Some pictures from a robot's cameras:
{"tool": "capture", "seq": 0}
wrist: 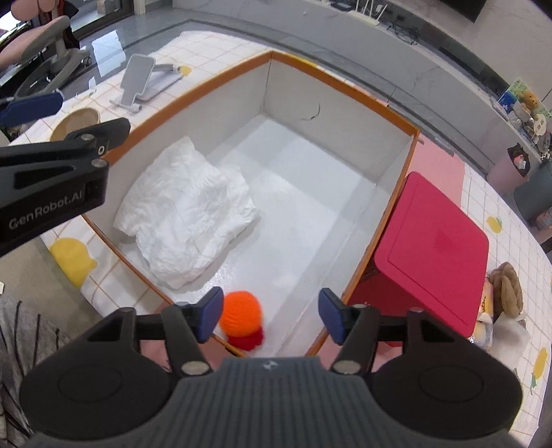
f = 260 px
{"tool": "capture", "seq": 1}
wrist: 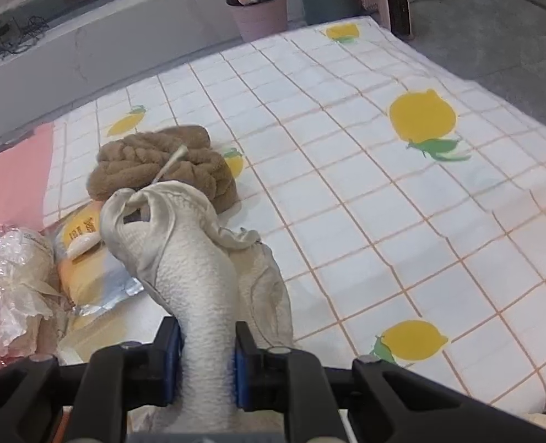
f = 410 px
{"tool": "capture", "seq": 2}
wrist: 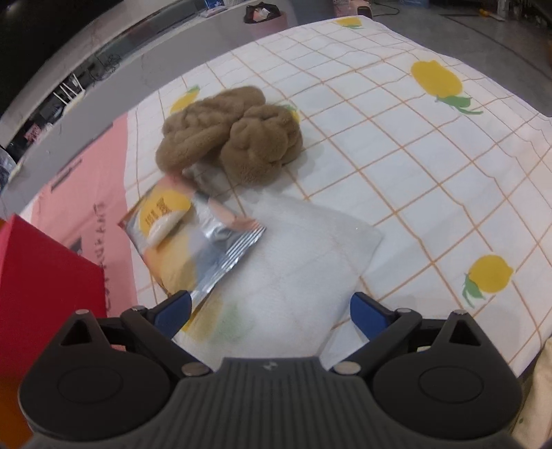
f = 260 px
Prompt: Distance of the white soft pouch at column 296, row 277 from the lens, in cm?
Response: 17.3cm

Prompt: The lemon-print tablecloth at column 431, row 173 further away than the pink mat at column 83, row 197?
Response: No

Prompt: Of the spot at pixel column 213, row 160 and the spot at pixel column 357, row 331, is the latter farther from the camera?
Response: No

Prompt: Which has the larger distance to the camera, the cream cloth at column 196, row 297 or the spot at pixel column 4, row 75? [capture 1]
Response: The spot at pixel column 4, row 75

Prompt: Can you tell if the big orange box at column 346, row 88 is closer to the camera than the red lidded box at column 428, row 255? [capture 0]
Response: No

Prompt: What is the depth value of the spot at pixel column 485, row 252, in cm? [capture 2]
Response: 14.1cm

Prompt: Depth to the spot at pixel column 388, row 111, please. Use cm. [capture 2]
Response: 22.2cm

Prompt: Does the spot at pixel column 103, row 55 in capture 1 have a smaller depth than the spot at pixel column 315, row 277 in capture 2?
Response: No

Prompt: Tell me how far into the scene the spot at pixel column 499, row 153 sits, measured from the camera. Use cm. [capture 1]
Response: 34.0cm

